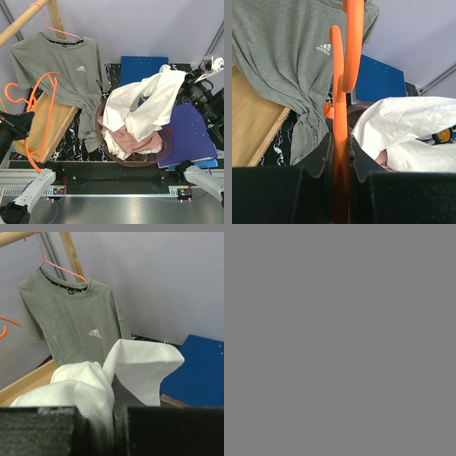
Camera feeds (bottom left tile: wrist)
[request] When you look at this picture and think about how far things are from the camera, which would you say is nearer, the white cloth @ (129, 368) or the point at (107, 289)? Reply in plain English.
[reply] Comparing the white cloth @ (129, 368) with the point at (107, 289), the nearer to the camera is the white cloth @ (129, 368).
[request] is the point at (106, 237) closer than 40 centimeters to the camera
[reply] no
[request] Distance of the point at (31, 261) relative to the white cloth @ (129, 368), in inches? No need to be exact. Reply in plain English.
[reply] A string stretched from the white cloth @ (129, 368) to the point at (31, 261) would measure 34 inches.
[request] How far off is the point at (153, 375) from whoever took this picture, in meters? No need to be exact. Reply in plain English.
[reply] Relative to the camera, the point at (153, 375) sits at a depth of 0.18 meters.
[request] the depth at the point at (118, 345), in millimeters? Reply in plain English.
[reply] From the lens, the point at (118, 345) is about 151 millimeters away.
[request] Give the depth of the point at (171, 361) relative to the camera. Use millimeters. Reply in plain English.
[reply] The range from the camera to the point at (171, 361) is 173 millimeters.
